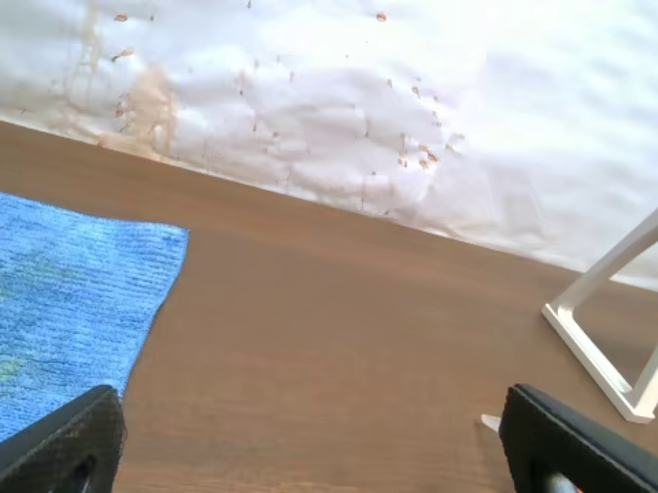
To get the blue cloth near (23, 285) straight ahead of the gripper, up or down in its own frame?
Move the gripper down.
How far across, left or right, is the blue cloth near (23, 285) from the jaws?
Roughly 21.3 centimeters left for the blue cloth.
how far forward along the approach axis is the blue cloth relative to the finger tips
18.9 centimeters more.
